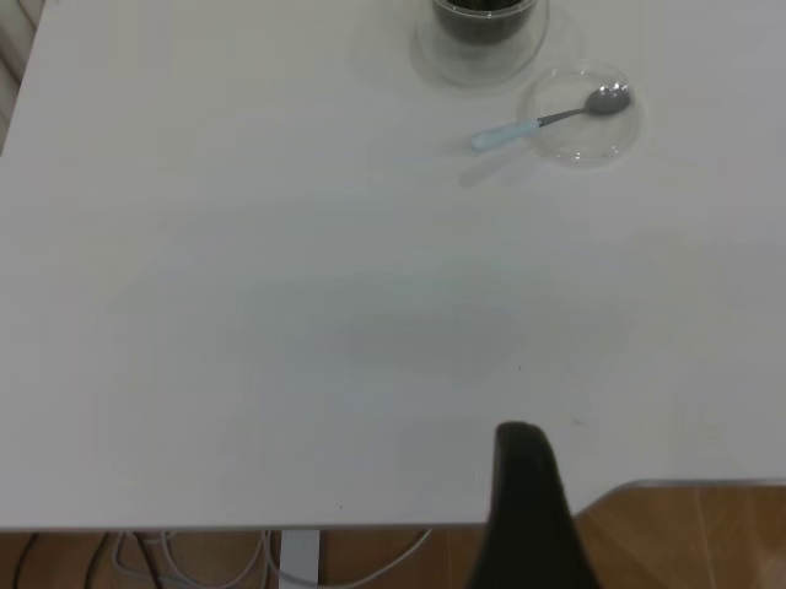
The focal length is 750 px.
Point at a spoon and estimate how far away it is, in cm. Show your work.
Position in the image: (607, 101)
Edge pixels: (472, 139), (629, 94)
Size in the image = √((629 − 472)² + (139 − 94)²) = 163 px
Physical size ≈ 12.6 cm
Distance from the camera = focal length × physical size ÷ size in the image = 750 × 12.6 ÷ 163 = 58.0 cm
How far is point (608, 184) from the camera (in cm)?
55.0
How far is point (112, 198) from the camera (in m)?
0.564
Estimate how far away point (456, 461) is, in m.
0.468
